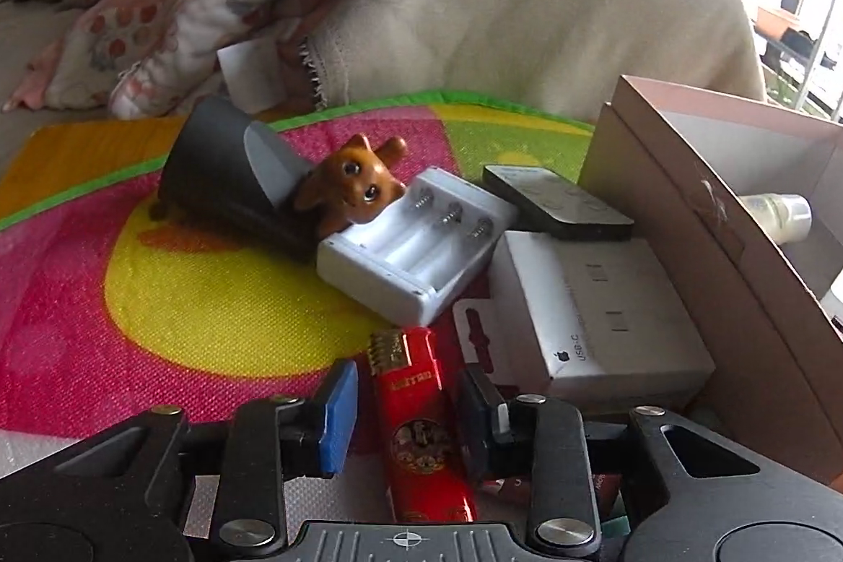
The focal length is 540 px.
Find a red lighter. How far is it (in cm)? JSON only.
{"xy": [429, 487], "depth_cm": 13.6}
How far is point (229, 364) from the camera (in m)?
0.17
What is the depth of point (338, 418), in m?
0.10
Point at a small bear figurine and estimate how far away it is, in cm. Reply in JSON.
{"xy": [353, 183], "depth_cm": 19.2}
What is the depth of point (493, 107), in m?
0.35
